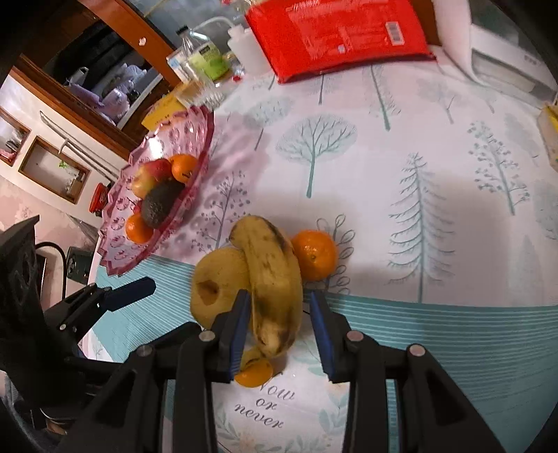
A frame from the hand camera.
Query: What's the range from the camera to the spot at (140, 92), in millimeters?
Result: about 975 mm
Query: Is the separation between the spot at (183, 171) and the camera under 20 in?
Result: yes
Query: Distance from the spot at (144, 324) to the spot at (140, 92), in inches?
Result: about 61.3 in
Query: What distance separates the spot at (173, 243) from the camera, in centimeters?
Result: about 27.0 cm
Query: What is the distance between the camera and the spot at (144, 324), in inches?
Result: about 9.8 in
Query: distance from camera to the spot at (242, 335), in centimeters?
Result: about 9.2 cm
